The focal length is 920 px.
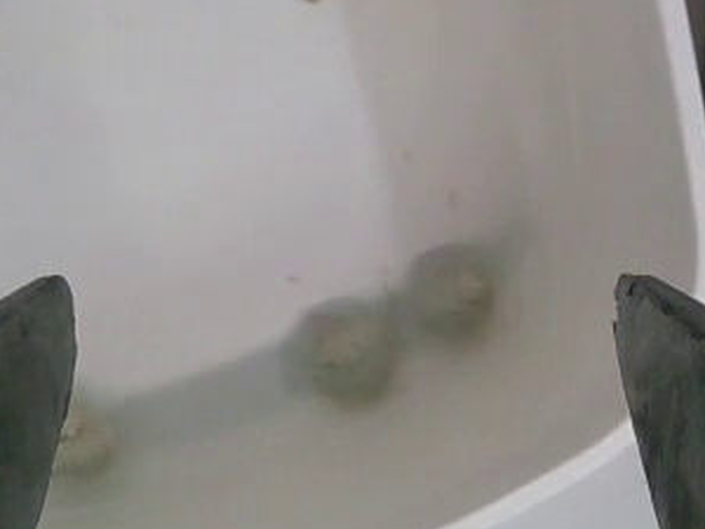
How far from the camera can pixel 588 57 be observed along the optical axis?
32.1 centimetres

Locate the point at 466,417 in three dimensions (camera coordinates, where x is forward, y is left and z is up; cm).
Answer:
(35.5, -4.4, -5.8)

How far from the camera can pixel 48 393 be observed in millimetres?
138

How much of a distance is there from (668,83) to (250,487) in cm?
21.2

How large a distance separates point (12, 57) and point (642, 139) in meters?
0.224

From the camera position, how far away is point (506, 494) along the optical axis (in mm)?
299

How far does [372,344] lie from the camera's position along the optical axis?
36.7cm

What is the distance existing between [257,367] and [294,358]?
15 mm

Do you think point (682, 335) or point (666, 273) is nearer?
point (682, 335)

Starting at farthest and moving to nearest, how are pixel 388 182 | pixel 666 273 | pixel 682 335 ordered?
pixel 388 182 → pixel 666 273 → pixel 682 335

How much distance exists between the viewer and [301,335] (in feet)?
1.200

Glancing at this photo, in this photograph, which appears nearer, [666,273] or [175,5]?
[666,273]

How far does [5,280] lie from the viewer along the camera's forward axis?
1.126 ft

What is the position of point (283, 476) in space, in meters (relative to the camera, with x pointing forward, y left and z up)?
(0.361, 0.027, -0.081)

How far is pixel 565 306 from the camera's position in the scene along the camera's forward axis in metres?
0.358

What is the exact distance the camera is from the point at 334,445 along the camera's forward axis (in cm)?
36.7

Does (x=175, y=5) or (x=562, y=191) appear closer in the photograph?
(x=175, y=5)

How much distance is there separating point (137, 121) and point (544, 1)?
16.1 cm

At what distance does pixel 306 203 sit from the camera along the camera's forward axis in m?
0.356

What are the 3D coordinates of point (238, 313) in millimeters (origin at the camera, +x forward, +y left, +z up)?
(360, 44, -19)

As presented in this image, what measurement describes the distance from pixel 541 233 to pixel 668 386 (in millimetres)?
250

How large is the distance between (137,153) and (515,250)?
0.154 m

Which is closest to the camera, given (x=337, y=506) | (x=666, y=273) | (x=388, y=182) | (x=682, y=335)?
(x=682, y=335)
